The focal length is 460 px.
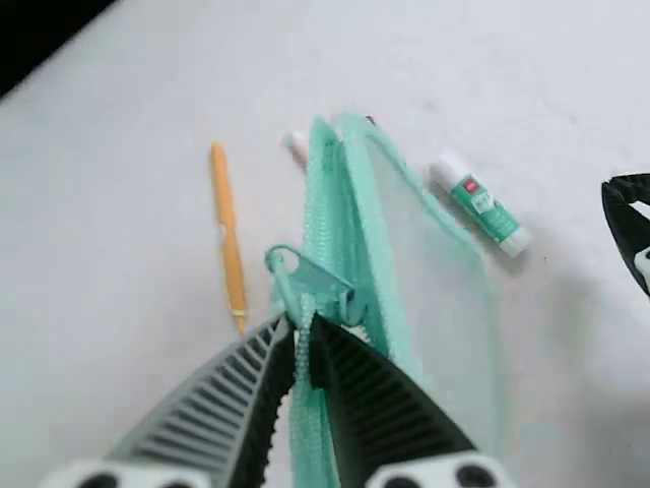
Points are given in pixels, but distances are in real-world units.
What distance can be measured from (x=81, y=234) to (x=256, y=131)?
159 millimetres

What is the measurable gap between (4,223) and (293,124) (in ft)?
0.816

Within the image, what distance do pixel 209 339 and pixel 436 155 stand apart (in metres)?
0.211

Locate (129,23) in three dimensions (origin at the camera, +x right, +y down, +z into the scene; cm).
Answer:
(-16.8, -19.1, 39.5)

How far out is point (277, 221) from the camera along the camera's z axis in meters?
0.340

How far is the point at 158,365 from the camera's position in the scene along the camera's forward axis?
0.332 m

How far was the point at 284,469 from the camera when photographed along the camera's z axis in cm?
30.2

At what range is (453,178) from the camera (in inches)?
12.39

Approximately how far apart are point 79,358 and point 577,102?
0.407m

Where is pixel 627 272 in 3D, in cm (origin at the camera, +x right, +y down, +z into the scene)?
(19.4, 1.7, 29.6)

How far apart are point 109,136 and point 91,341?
6.41 inches

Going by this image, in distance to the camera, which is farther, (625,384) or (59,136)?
(59,136)

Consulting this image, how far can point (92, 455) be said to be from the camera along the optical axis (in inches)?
12.83

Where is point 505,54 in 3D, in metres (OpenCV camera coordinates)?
(0.133, -0.142, 0.341)

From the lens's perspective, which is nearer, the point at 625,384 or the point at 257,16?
the point at 625,384

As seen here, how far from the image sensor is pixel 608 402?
280 mm

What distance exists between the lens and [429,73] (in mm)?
347

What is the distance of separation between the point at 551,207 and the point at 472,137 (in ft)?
0.241

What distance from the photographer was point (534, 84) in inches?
13.15

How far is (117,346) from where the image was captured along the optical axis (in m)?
0.340
